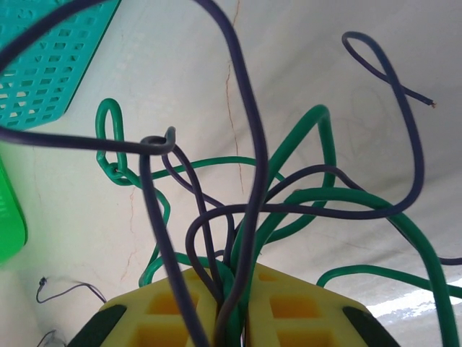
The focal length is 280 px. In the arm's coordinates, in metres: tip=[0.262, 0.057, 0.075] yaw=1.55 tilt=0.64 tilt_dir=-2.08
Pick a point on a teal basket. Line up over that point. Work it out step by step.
Teal basket: pixel (39, 83)
Spot straight below the gripper: (299, 221)
Offset right in the image ≈ -0.178 m
Offset up in the image ≈ 0.075 m
Image right, in the arm's axes = (cos(yaw), sin(yaw)) = (cos(1.55), sin(1.55)) = (0.021, 1.000)
Image up, in the arm's axes = (-sin(yaw), cos(yaw)) = (-1.000, 0.021)
Move = offset right × image right + offset up × image up = -0.178 × (0.021, 1.000) + 0.075 × (-1.000, 0.021) = (-0.079, -0.176) m
Target = tip + move = (0.262, 0.057) + (-0.079, -0.176) = (0.183, -0.119) m
Length of the move = √((-0.079)² + (-0.176)²) = 0.193 m
Lined up before the move (within 0.02 m)? 0.193 ≥ 0.02, so no
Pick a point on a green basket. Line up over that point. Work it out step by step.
Green basket: pixel (13, 235)
Spot straight below the gripper: (299, 221)
Offset right in the image ≈ -0.337 m
Offset up in the image ≈ -0.083 m
Image right, in the arm's axes = (cos(yaw), sin(yaw)) = (cos(1.55), sin(1.55)) = (0.021, 1.000)
Image up, in the arm's axes = (-sin(yaw), cos(yaw)) = (-1.000, 0.021)
Move = offset right × image right + offset up × image up = -0.337 × (0.021, 1.000) + (-0.083) × (-1.000, 0.021) = (0.076, -0.339) m
Target = tip + move = (0.262, 0.057) + (0.076, -0.339) = (0.338, -0.282) m
Length of the move = √(0.076² + (-0.339)²) = 0.347 m
Lined up before the move (within 0.02 m)? 0.347 ≥ 0.02, so no
